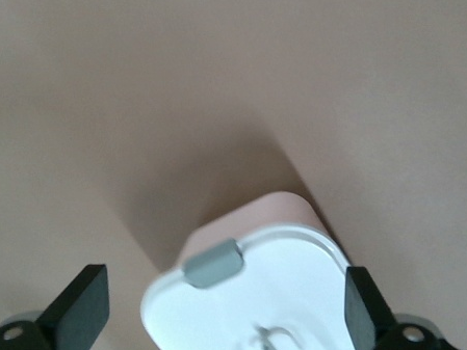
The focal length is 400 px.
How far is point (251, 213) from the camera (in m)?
0.499
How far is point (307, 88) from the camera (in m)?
0.509
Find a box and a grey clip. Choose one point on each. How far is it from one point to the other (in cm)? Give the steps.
Box: pixel (265, 317), depth ≈ 43.4 cm
Grey clip: pixel (215, 260), depth ≈ 40.5 cm
Gap across the image ≈ 8.8 cm
Depth gap = 43.4 - 40.5 = 2.9 cm
Total distance = √(gap across the image² + depth gap²) = √(8.8² + 2.9²) = 9.3 cm
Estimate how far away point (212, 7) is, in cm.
48.3
